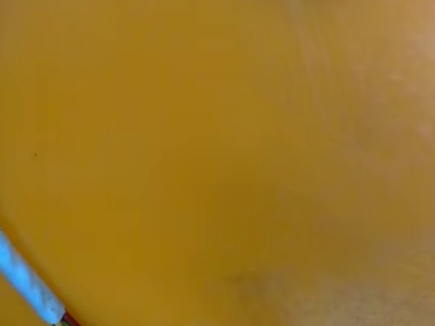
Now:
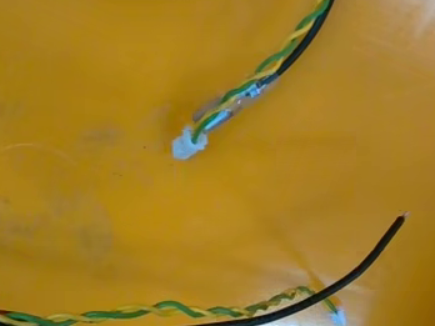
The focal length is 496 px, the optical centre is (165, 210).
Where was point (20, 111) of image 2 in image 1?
out of view
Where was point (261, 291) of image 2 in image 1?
out of view
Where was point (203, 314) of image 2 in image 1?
out of view
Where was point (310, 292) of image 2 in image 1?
out of view
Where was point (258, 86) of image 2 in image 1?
out of view
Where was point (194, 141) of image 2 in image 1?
out of view
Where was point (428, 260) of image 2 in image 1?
out of view
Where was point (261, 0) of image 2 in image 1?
out of view
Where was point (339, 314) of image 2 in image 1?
out of view
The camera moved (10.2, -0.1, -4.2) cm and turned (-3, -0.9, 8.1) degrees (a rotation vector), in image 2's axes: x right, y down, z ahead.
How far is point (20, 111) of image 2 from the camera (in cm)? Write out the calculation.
Match in image 1: out of view, so can't triangulate
Depth ≈ 12.2 cm
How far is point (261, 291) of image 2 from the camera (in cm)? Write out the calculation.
Match in image 1: out of view, so can't triangulate
Depth ≈ 14.7 cm
